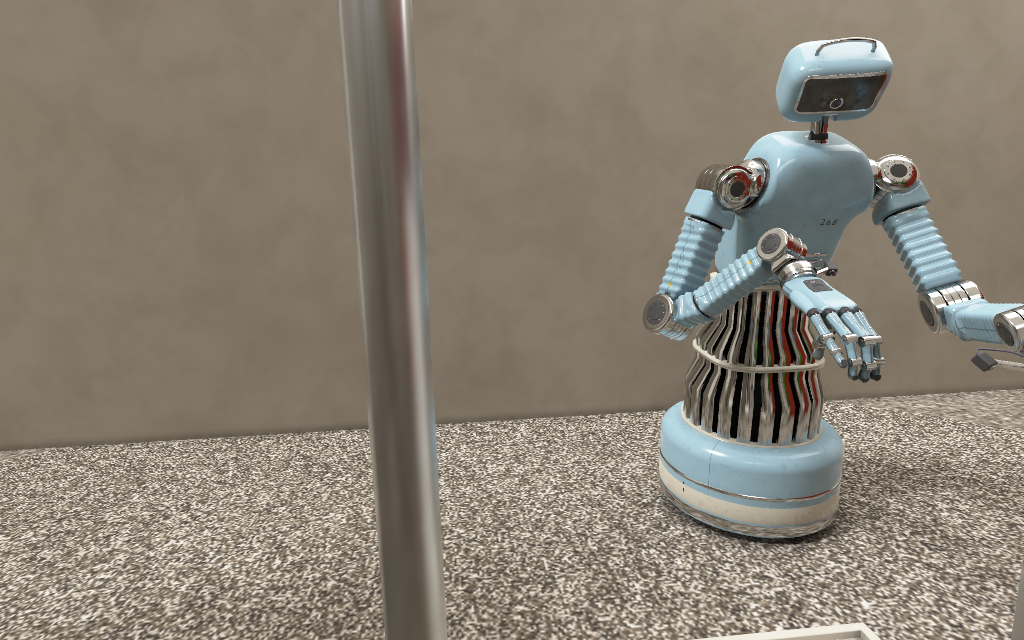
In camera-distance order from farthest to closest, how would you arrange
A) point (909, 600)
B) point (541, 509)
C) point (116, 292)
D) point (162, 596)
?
point (116, 292), point (541, 509), point (162, 596), point (909, 600)

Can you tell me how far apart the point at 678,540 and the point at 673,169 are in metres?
1.41

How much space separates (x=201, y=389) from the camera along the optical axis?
2.11 m

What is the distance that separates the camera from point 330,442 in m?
2.07

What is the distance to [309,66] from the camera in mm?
1946

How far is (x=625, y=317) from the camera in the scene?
7.286 feet

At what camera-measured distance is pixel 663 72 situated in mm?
2068

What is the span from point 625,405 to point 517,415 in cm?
46.3

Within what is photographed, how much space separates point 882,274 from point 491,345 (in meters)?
1.70

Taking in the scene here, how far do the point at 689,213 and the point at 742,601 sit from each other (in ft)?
2.78

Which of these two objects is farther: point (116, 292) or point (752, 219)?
point (116, 292)

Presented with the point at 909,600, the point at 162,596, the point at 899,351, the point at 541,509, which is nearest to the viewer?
the point at 909,600

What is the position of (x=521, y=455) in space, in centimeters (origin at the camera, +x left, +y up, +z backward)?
(-3.4, -47.9, -190.1)

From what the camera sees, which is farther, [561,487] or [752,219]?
[561,487]

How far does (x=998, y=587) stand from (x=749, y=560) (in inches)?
19.79

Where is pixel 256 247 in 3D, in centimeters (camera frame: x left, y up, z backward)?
(96.7, 27.4, -203.5)

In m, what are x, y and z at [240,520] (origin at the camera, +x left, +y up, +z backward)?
(0.770, -0.569, -1.525)

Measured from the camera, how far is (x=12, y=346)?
2.01 metres

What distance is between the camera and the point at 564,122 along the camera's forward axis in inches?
81.27

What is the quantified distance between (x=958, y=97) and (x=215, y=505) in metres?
3.14

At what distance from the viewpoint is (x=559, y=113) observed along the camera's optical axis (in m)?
2.06

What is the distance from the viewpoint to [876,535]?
1368 millimetres

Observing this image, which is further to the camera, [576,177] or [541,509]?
[576,177]
